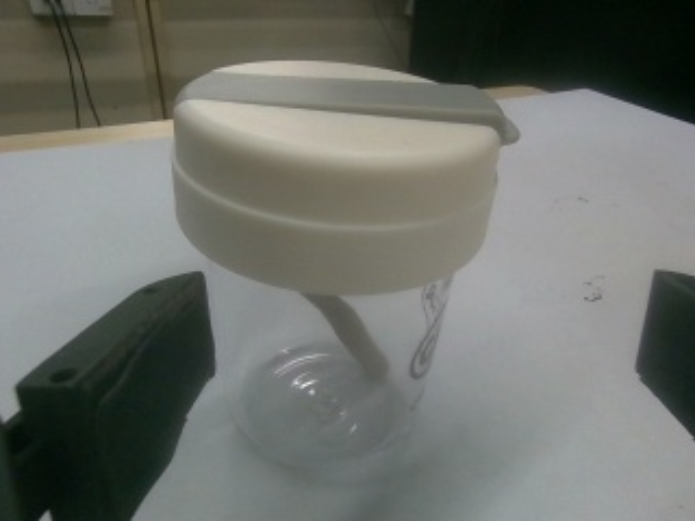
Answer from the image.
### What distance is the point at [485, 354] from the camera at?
21.0 centimeters.

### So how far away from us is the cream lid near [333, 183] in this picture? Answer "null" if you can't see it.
8.8 centimeters.

